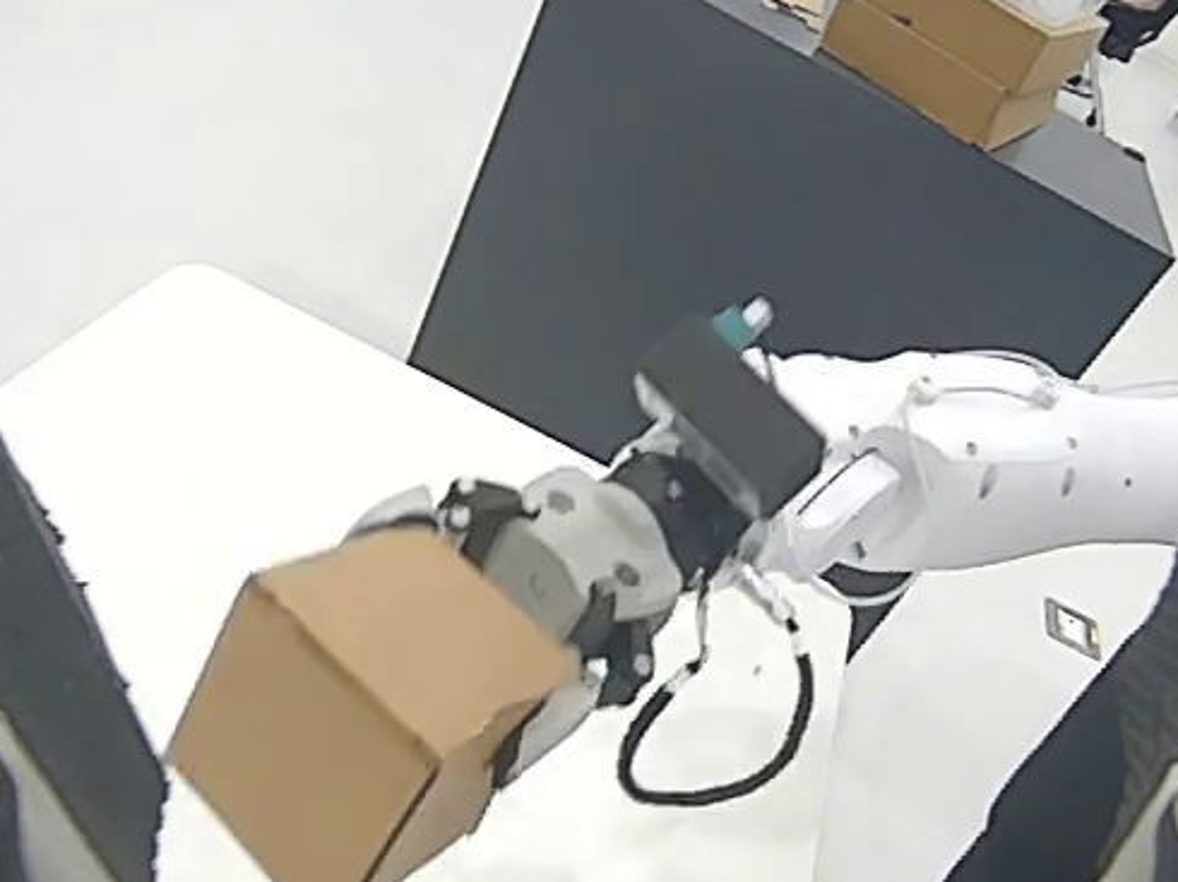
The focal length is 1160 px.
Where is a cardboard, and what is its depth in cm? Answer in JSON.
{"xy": [361, 693], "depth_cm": 31.1}
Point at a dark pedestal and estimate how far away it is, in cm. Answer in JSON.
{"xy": [683, 155], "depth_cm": 127.1}
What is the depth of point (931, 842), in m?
1.674
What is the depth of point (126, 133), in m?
2.183
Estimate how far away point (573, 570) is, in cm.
41.8
